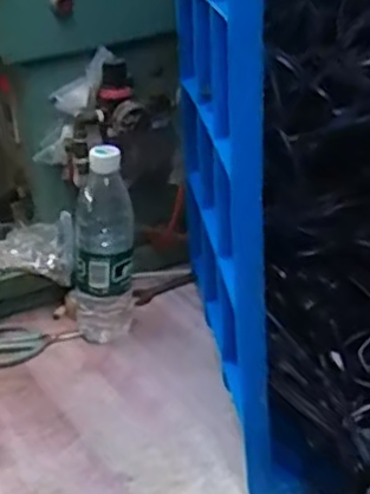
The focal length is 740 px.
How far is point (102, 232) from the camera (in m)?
0.807
